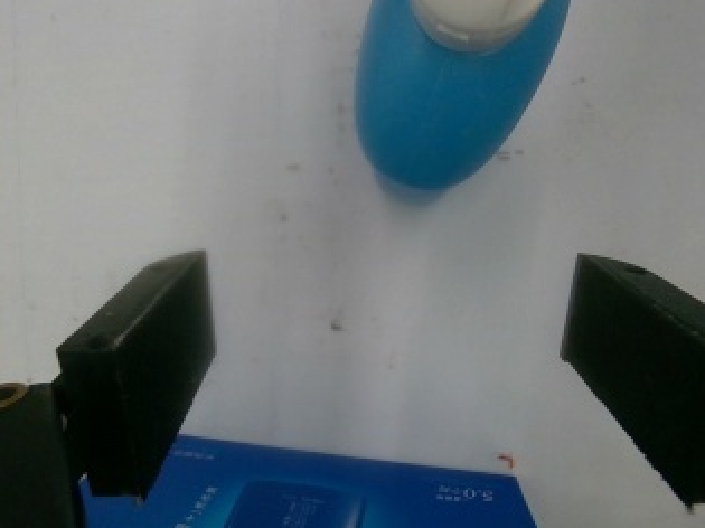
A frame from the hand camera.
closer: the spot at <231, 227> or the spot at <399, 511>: the spot at <399, 511>
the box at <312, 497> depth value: 262 millimeters
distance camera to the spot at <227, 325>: 315 millimeters
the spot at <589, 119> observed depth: 281 millimeters
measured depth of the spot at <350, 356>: 308 millimeters
